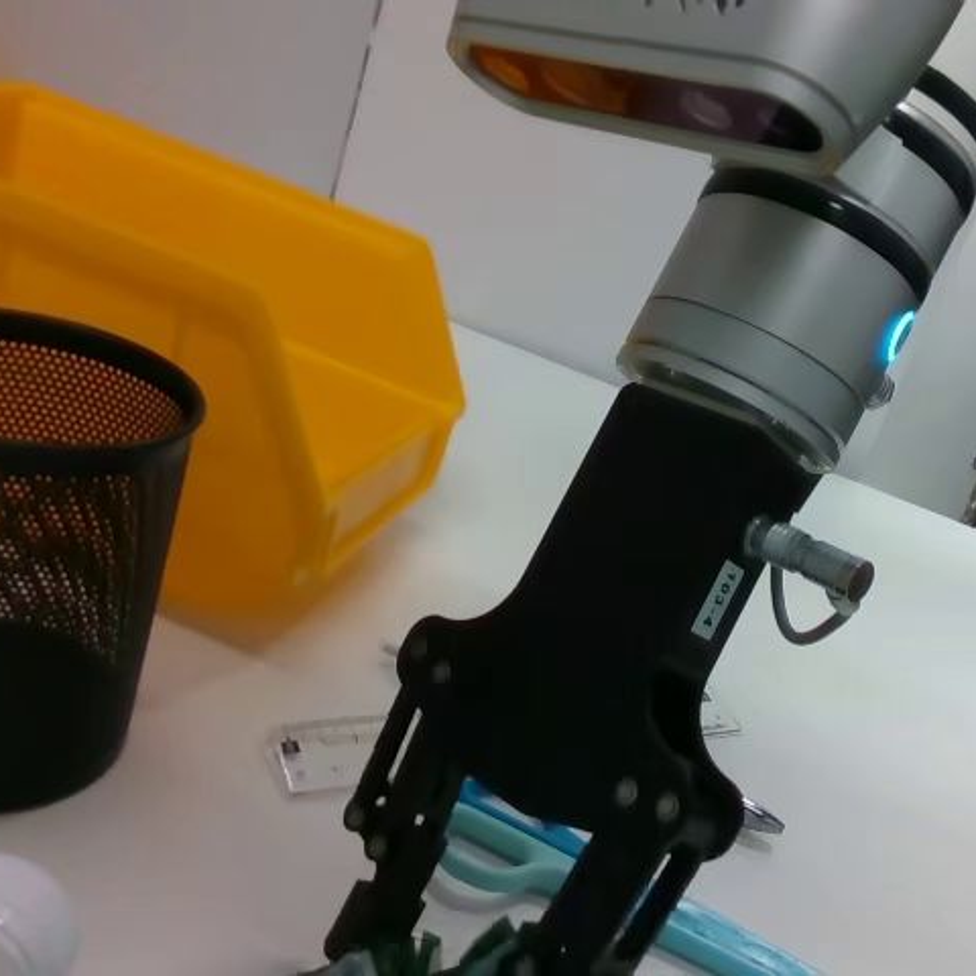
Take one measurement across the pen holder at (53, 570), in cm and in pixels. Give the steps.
True size ≈ 12.3 cm
Opposite edges: (88, 328), (88, 785)
Size in the image = 785 - 328 = 457 px
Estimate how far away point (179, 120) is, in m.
0.631
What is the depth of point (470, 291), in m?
0.838
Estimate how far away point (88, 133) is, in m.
0.502
